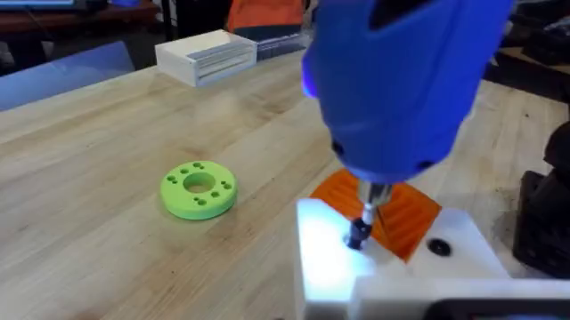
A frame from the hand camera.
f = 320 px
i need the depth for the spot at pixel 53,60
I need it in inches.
51.8 in

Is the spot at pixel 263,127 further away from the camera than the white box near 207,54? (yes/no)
no

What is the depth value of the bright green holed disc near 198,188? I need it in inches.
15.8 in

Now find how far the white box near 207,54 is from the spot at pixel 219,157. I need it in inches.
11.0 in

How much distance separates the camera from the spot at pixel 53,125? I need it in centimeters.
48.4 cm

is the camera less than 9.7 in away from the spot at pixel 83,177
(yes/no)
no

